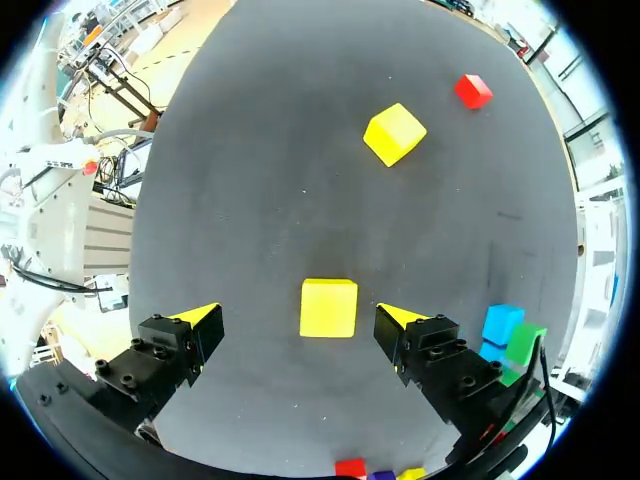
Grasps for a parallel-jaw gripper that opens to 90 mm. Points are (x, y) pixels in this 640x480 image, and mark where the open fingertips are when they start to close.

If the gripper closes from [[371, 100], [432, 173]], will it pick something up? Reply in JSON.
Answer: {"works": true}

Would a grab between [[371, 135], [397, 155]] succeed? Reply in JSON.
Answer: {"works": false, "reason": "too_narrow"}

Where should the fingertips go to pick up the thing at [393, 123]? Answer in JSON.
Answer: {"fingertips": [[368, 116], [417, 164]]}

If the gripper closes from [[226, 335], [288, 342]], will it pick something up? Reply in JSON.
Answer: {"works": false, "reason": "misses"}

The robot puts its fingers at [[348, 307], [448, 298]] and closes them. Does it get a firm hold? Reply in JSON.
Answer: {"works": false, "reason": "finger_hits_object"}

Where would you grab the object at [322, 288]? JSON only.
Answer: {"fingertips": [[287, 301], [366, 302]]}

